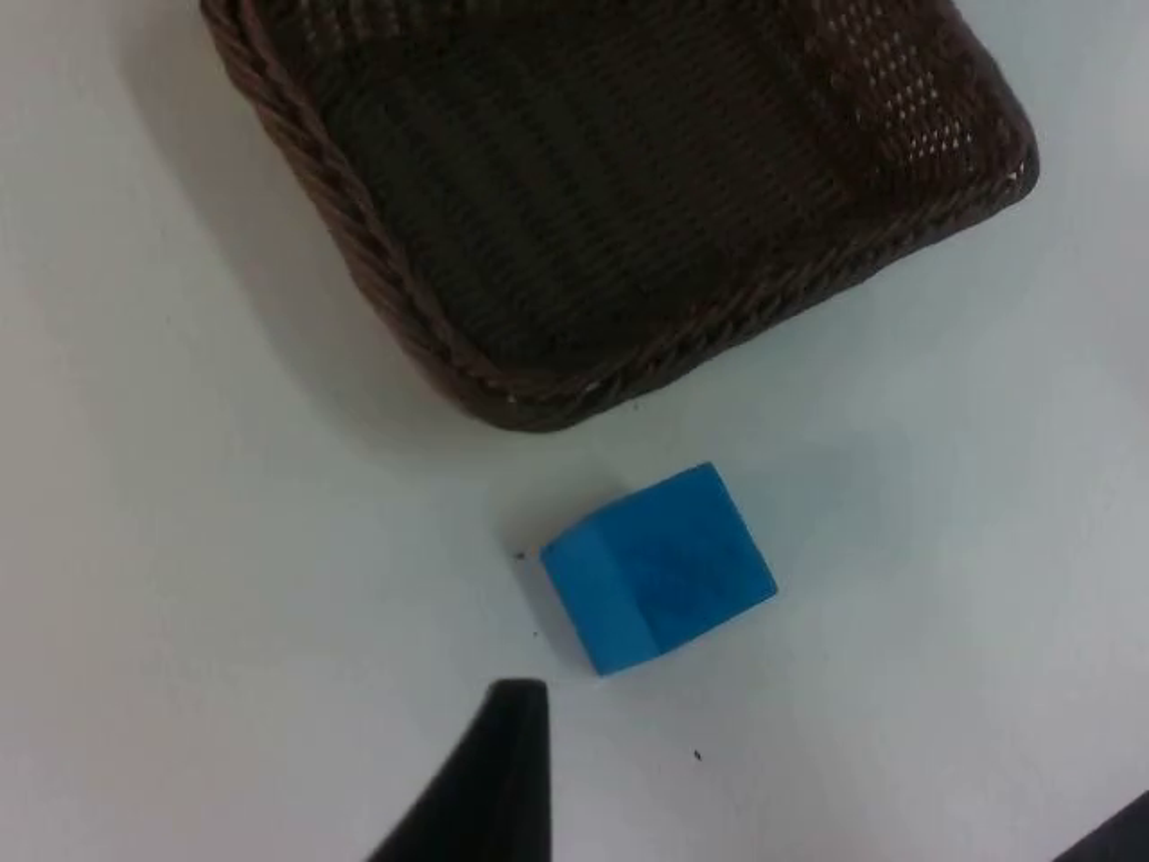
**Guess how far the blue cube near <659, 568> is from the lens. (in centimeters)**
33.7 cm

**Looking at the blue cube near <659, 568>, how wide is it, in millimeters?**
48 mm

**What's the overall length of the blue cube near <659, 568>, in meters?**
0.068 m

